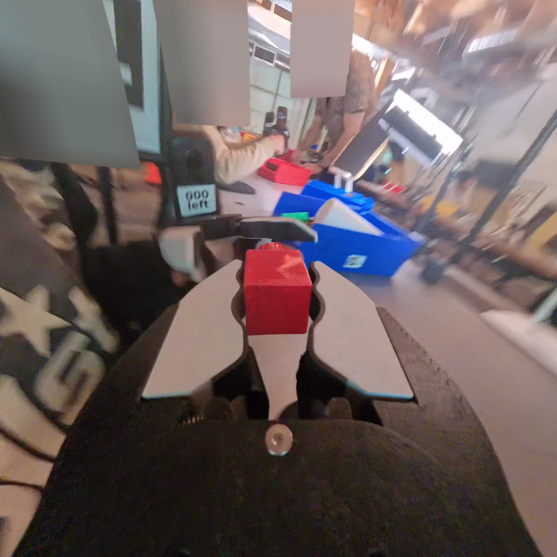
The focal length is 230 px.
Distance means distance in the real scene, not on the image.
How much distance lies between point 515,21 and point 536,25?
46.4cm

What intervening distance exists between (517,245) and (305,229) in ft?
8.324

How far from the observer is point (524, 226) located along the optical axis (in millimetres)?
2249

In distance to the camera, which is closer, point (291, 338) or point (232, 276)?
point (232, 276)

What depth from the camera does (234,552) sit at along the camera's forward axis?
0.120ft

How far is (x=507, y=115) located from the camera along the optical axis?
13.680 feet

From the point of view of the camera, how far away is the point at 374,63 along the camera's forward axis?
177.32 inches

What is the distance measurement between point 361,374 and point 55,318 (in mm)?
239

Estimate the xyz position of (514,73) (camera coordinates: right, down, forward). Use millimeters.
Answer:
(3585, -3117, 3554)

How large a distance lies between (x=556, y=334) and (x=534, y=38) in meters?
4.213

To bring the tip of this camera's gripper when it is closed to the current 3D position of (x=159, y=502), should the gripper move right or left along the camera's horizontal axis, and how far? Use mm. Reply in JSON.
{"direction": "left", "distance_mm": 21}

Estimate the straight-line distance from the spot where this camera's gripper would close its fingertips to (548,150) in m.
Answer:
5.727

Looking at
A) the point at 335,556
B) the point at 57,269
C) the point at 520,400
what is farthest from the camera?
the point at 520,400

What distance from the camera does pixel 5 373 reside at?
150 mm

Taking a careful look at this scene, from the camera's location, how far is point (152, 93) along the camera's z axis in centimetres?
43.9

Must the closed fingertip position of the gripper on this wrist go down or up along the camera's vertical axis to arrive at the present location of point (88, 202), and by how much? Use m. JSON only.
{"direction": "up", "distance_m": 0.083}

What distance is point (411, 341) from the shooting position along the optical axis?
79mm

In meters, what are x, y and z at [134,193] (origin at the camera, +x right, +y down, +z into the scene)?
(-1.570, -0.926, 2.542)

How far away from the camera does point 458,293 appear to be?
1.971 ft

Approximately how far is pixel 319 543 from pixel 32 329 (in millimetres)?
230

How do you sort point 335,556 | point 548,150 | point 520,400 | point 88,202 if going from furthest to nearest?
point 548,150 > point 520,400 > point 88,202 > point 335,556

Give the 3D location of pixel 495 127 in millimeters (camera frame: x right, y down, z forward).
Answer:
(4019, -2797, 4320)

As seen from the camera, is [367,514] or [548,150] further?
[548,150]

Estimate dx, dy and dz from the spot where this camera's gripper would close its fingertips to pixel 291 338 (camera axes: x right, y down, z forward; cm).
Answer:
(1.7, 8.8, 16.6)

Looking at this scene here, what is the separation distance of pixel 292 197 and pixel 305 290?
1.741ft

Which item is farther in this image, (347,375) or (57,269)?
(57,269)

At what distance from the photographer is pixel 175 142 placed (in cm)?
21.4
